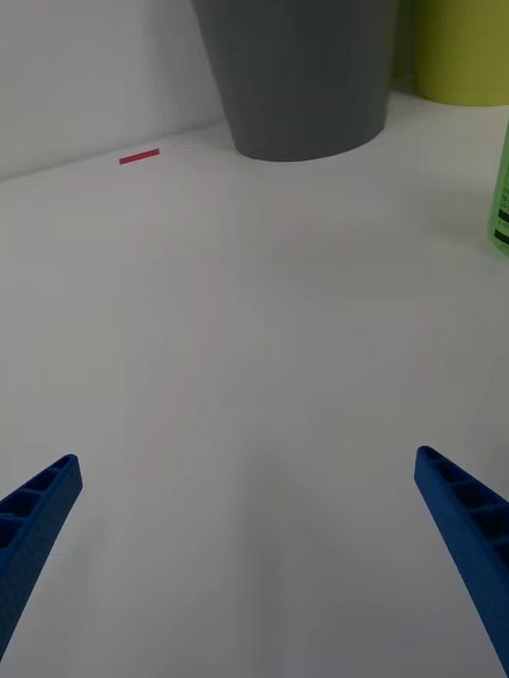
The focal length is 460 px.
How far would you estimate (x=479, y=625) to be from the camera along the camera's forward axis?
0.139 metres

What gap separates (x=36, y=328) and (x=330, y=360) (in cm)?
19.4

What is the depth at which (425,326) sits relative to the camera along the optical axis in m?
0.235

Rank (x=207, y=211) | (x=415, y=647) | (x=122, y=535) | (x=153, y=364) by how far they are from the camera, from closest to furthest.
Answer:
(x=415, y=647) → (x=122, y=535) → (x=153, y=364) → (x=207, y=211)

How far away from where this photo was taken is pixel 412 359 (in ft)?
0.724

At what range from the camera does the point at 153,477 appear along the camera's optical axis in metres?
0.198

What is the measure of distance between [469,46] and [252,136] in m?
0.211

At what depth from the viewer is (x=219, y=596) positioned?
15.8cm

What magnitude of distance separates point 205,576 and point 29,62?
0.522 metres

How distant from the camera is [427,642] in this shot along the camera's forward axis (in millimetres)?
138

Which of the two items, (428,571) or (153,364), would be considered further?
(153,364)

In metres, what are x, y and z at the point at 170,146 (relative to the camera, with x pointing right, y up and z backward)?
(-0.095, 0.220, -0.513)

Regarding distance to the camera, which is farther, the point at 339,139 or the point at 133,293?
the point at 339,139

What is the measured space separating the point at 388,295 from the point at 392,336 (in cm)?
3.5

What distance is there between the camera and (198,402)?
0.225 m

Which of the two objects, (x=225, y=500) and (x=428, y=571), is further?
(x=225, y=500)

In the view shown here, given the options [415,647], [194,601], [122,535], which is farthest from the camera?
[122,535]

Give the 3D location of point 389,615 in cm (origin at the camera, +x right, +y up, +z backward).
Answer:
(4.3, -8.8, -14.5)

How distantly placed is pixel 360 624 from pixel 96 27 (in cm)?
54.9

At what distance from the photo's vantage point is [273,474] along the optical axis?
0.620 ft

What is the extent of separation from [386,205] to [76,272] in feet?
0.777

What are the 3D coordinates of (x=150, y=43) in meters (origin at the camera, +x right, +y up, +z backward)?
(-0.110, 0.314, -0.474)

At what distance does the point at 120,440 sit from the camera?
21.6 centimetres
